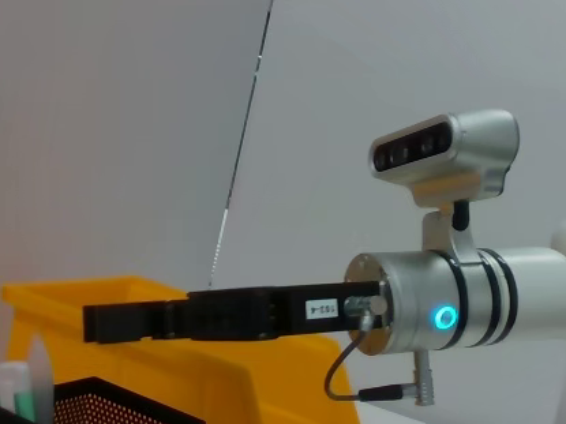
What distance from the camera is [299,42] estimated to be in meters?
0.878

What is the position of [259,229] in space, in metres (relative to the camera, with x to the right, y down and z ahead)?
(-0.025, 0.019, 0.906)

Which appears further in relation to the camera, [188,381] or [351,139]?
[351,139]

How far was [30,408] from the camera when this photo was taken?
14.54 inches

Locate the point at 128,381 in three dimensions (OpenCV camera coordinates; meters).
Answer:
(-0.091, 0.100, 0.495)

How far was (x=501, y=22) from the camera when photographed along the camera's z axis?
0.804 m

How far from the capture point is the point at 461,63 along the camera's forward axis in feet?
2.688

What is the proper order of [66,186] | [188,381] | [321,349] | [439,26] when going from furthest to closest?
[439,26] → [66,186] → [321,349] → [188,381]

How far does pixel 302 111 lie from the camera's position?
2.891 feet

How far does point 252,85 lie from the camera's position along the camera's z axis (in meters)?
0.899

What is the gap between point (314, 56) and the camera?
0.873 meters

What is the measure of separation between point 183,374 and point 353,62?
0.474 meters

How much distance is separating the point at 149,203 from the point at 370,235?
23.3 centimetres

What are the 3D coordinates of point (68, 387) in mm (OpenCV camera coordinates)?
(-103, 85, 406)

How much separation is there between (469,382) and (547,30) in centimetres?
35.4

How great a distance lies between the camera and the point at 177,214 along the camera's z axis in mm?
829

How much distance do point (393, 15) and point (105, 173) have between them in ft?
1.106

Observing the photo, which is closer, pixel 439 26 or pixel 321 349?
pixel 321 349

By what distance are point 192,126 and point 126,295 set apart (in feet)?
0.764

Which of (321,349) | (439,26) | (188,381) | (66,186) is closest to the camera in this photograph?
(188,381)

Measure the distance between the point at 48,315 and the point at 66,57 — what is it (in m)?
0.210

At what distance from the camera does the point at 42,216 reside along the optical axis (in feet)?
2.123
